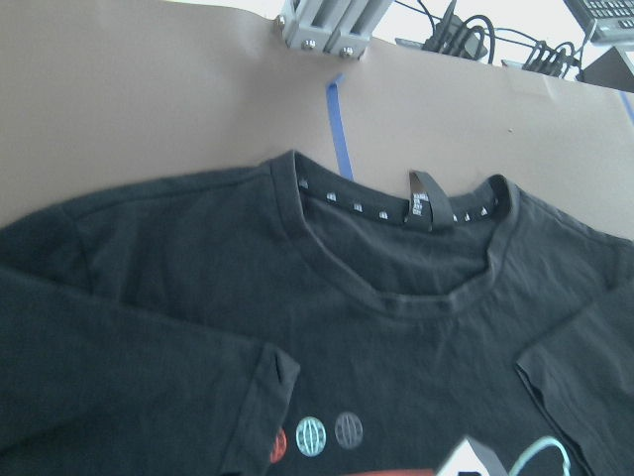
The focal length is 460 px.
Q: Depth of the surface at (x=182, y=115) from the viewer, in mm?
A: The surface at (x=182, y=115) sits about 294 millimeters away.
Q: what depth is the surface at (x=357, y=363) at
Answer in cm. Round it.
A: About 28 centimeters.
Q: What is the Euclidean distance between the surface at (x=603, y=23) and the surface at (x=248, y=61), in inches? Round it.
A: Close to 29 inches.
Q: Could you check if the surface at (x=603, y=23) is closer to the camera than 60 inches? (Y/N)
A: Y
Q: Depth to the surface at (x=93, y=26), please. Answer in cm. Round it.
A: Looks like 29 centimeters.
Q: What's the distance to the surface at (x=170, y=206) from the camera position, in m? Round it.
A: Close to 0.26 meters.
